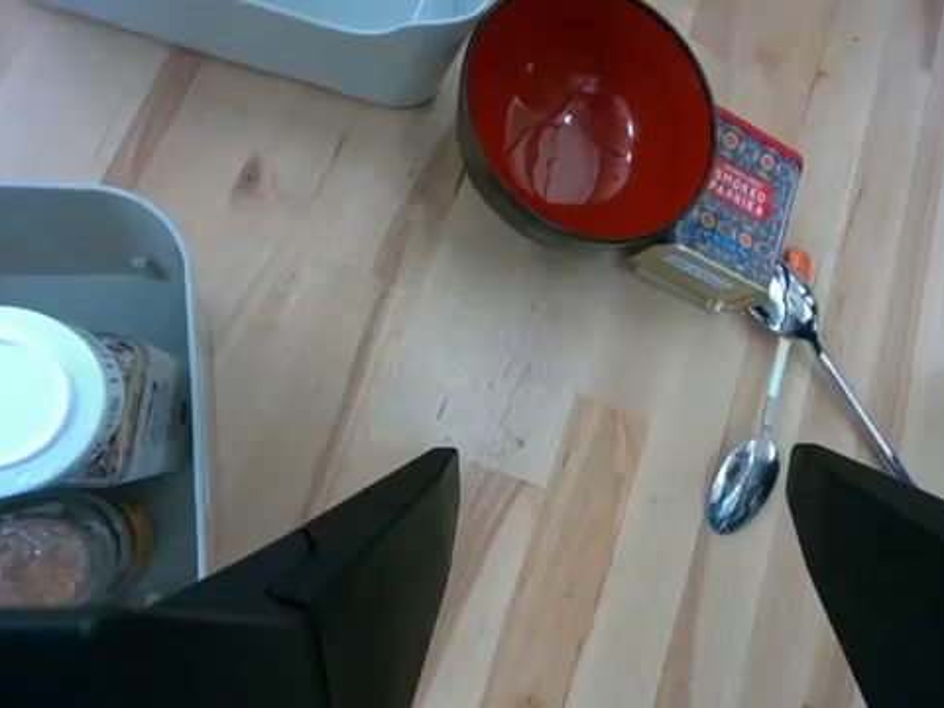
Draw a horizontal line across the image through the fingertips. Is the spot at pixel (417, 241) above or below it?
The spot at pixel (417, 241) appears above the fingertips in the image.
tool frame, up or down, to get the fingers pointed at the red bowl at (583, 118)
Move up.
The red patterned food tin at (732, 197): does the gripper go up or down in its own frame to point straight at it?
Move up.
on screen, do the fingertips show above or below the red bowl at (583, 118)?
In the picture, the fingertips are below the red bowl at (583, 118).
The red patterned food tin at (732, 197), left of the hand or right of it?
The red patterned food tin at (732, 197)? right.
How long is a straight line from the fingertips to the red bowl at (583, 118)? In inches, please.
Close to 8.9in.
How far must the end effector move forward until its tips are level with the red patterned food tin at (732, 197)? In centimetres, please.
22.0cm along the approach axis.
